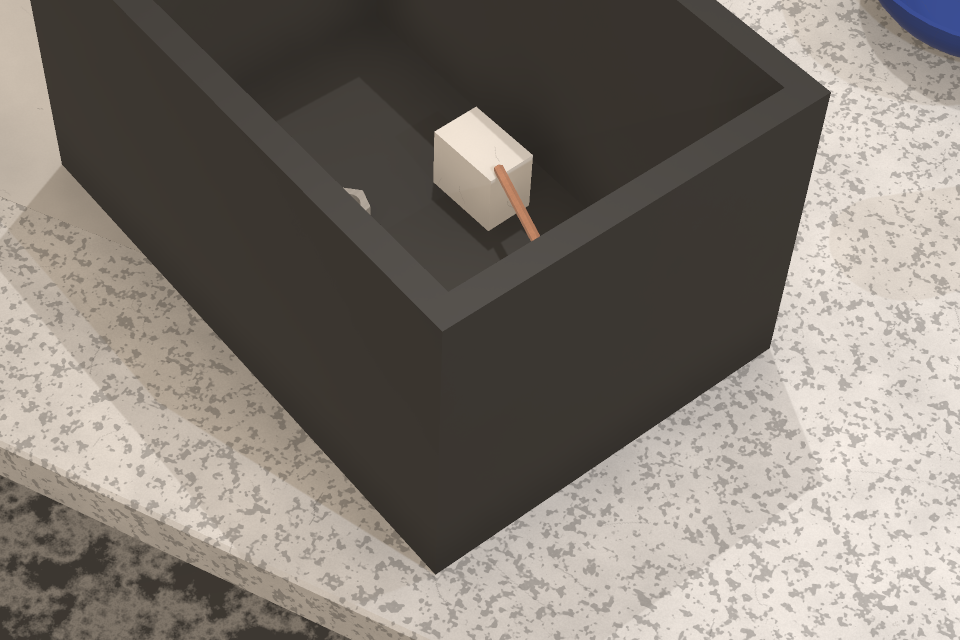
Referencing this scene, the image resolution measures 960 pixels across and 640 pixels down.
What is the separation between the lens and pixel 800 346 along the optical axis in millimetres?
945

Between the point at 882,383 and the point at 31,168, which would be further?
the point at 31,168

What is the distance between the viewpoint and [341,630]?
87.1cm

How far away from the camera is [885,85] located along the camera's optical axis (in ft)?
3.458

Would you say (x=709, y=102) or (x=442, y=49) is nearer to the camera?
(x=709, y=102)

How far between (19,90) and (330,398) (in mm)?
288

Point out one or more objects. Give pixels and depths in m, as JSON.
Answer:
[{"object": "block", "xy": [474, 166], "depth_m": 0.956}]

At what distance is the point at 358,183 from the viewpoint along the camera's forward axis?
0.995 m

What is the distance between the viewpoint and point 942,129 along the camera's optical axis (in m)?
1.036

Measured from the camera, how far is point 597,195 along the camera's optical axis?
97.5 centimetres

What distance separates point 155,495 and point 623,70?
0.281 meters

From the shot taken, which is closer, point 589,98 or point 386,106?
point 589,98

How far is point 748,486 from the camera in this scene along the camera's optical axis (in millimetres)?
895

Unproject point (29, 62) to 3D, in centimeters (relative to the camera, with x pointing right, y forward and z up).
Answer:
(-23.4, 104.4, 13.4)

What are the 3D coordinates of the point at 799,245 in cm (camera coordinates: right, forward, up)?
(15.6, 98.4, 3.6)

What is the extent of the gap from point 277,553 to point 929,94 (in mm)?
431

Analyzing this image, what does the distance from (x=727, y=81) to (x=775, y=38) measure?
0.245m

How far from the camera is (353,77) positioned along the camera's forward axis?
104.1 cm
